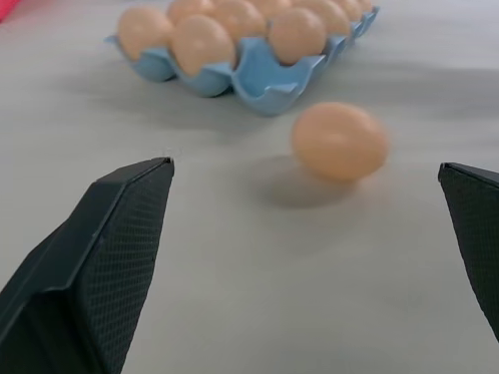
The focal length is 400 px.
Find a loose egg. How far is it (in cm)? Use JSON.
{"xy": [340, 140], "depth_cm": 19.2}
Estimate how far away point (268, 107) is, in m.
0.247
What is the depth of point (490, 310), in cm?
7.8
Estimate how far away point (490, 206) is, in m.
0.079
